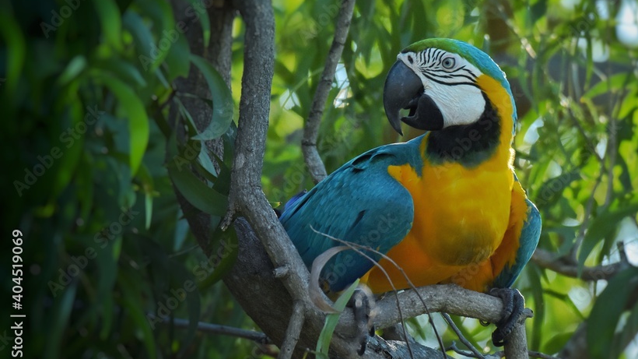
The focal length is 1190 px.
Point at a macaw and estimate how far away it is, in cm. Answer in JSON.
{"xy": [429, 186], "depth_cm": 127.6}
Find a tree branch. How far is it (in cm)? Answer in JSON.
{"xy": [256, 145], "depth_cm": 118.1}
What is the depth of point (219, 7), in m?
1.506
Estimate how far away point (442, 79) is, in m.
1.253
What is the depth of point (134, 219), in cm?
162.0
